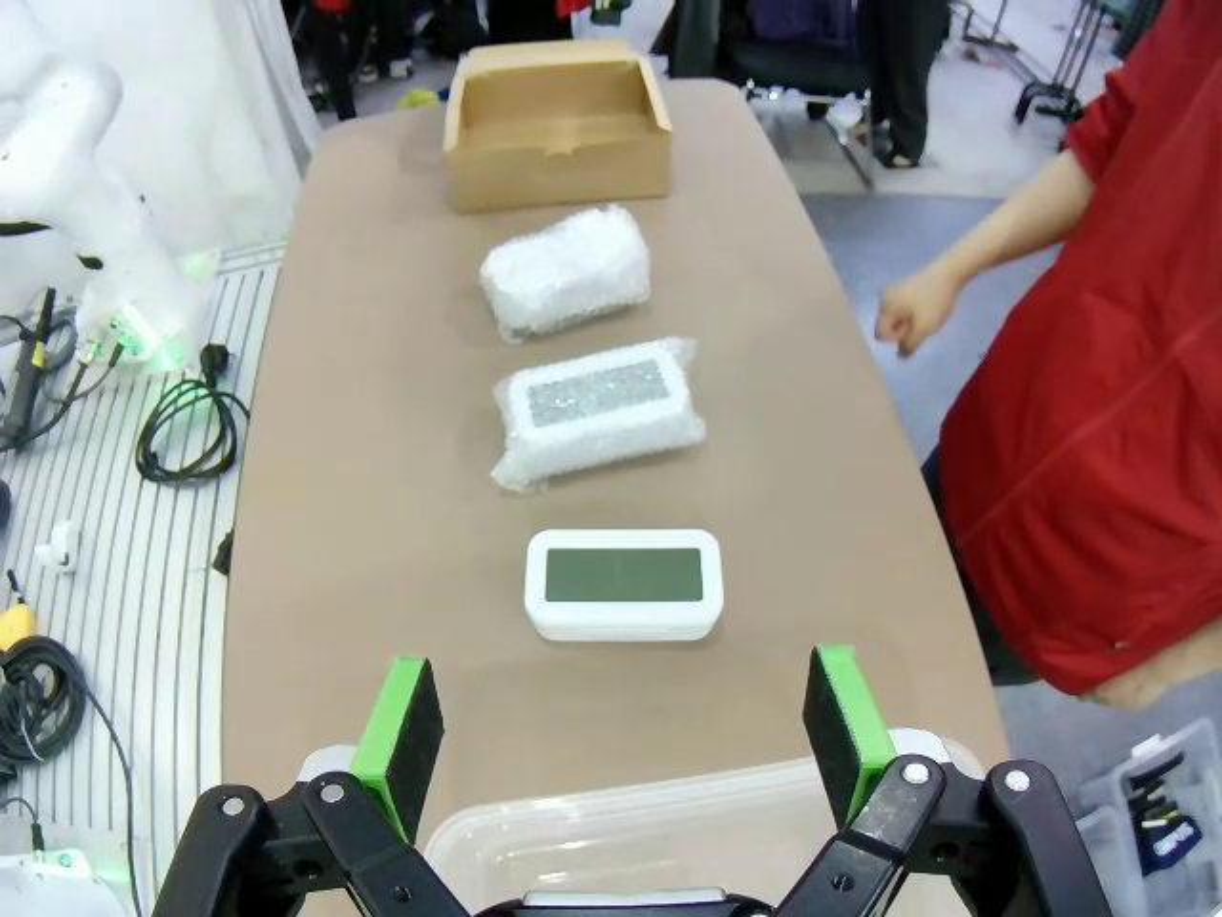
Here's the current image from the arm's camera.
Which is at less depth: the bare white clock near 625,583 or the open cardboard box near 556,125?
bare white clock
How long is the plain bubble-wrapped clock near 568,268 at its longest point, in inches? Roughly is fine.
6
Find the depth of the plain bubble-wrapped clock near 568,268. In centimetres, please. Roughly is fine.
61
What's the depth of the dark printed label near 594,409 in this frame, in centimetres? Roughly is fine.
53
